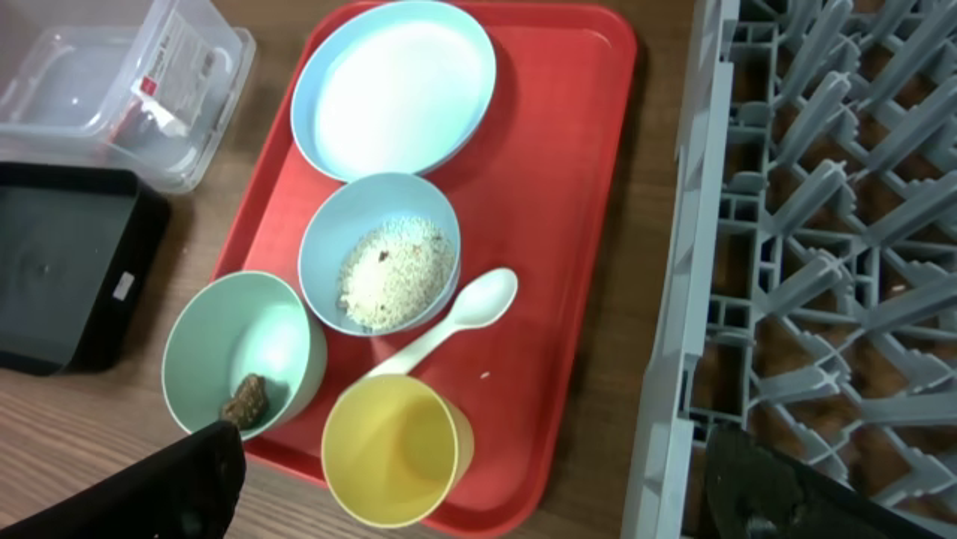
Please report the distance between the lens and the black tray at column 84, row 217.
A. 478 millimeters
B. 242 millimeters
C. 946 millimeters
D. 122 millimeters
A. 478 millimeters
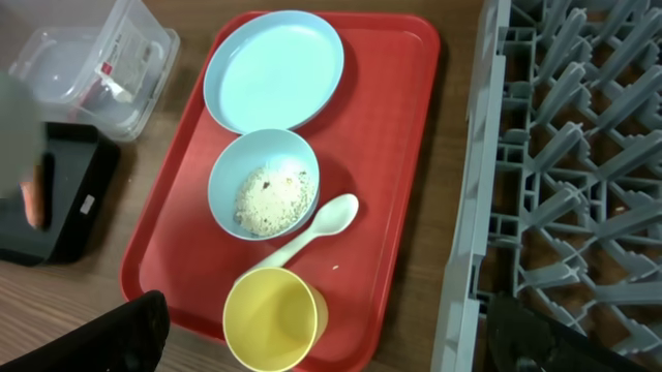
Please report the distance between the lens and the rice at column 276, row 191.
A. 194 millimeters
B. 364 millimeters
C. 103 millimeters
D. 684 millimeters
B. 364 millimeters
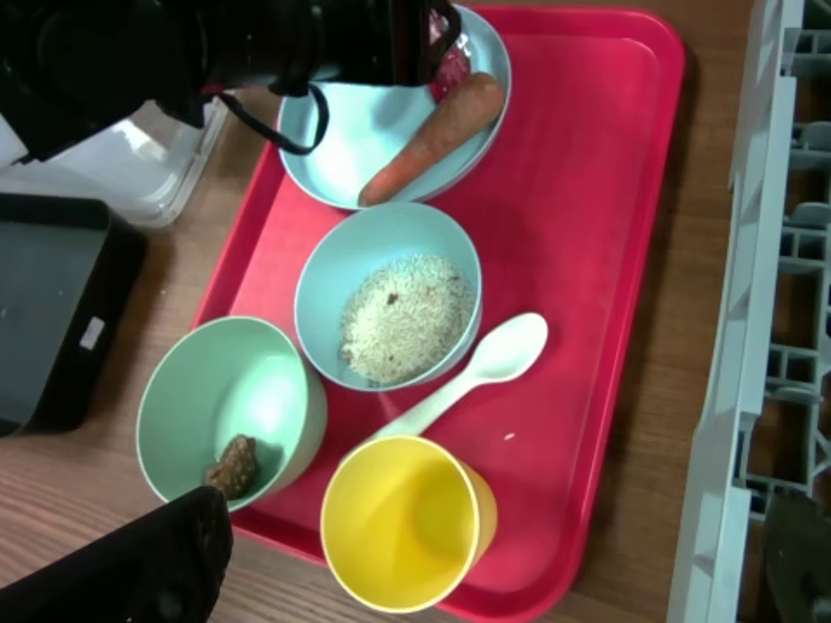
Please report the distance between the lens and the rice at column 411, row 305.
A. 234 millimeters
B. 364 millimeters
B. 364 millimeters
